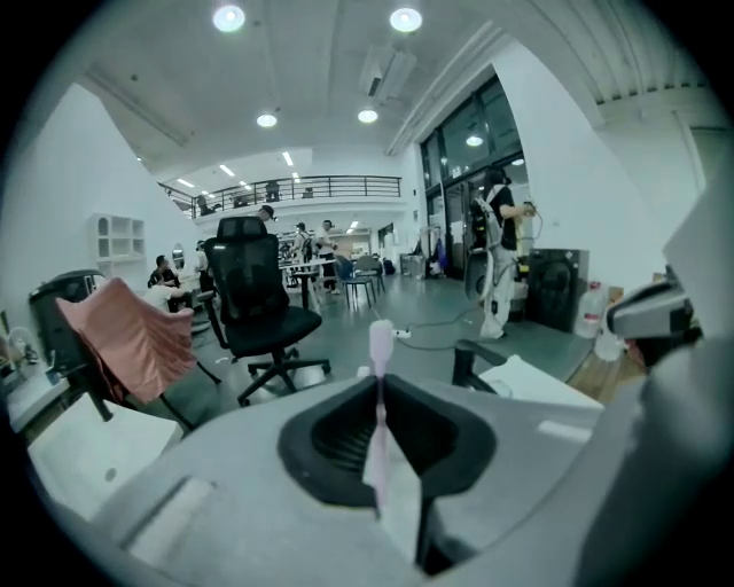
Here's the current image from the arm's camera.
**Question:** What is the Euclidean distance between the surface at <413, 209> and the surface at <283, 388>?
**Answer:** 5.78 meters

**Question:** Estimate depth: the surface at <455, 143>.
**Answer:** 3.42 meters

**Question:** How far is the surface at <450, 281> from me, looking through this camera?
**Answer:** 4.05 meters

